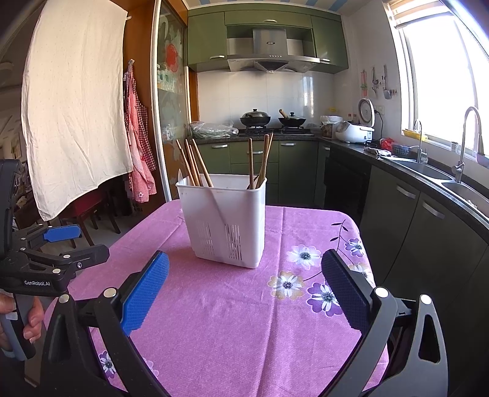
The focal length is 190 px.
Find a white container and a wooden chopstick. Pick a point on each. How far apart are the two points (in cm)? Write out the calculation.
White container: at (225, 215), depth ≈ 28.9 cm
Wooden chopstick: at (187, 167), depth ≈ 32.6 cm
Gap in the image plane ≈ 11.0 cm
Depth gap = 32.6 − 28.9 = 3.7 cm
Straight-line distance = √(gap in the image plane² + depth gap²) = √(11.0² + 3.7²) = 11.6 cm
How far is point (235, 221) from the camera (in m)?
0.288
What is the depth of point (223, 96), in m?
2.002
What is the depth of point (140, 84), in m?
1.012
